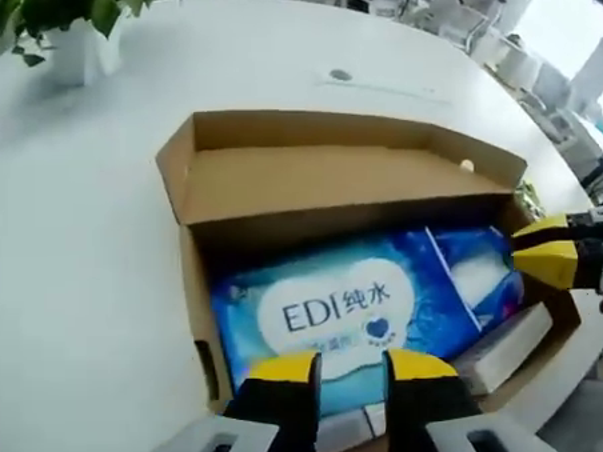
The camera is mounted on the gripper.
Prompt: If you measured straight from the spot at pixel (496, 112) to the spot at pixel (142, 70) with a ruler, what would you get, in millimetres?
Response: ~801 millimeters

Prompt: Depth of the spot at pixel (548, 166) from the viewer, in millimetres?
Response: ~480 millimeters

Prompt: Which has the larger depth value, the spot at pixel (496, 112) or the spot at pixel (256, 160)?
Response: the spot at pixel (496, 112)

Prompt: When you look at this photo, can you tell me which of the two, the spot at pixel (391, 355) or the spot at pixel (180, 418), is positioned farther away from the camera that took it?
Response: the spot at pixel (180, 418)

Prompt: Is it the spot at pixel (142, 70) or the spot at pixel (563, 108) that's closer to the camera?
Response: the spot at pixel (142, 70)

